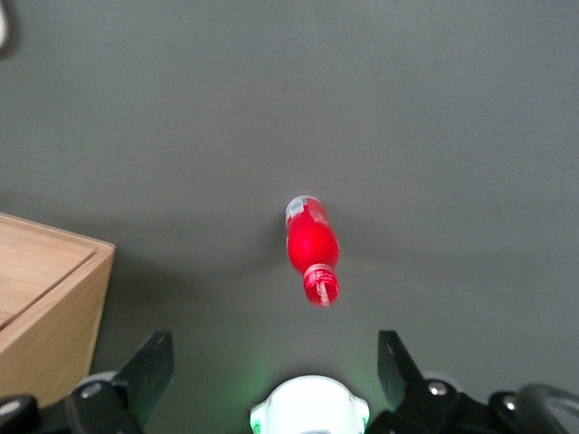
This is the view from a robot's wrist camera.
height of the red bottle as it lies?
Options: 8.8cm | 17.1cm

17.1cm

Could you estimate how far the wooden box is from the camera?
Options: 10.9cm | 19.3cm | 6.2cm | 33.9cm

33.9cm

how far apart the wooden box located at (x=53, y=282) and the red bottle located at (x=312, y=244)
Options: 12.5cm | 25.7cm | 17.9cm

25.7cm

